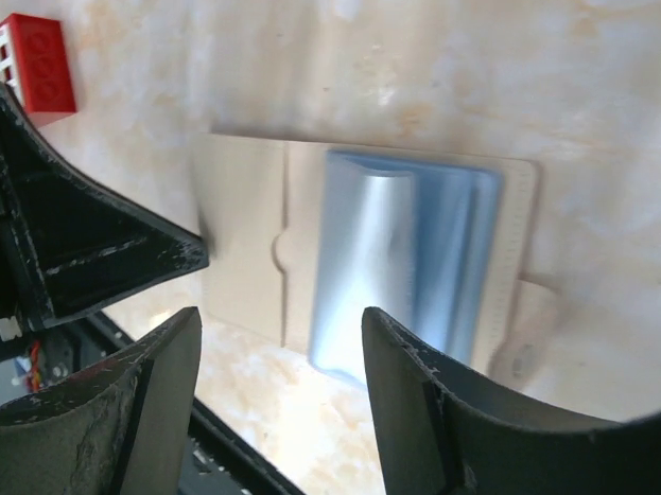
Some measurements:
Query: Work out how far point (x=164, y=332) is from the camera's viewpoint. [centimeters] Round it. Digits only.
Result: 11
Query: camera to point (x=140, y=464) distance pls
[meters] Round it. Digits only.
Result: 0.08
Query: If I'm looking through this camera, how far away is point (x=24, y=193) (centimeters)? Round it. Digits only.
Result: 17
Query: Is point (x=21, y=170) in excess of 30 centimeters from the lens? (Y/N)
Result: N
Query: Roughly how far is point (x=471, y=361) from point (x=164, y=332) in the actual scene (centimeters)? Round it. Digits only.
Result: 12
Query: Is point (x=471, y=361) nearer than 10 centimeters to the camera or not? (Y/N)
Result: N
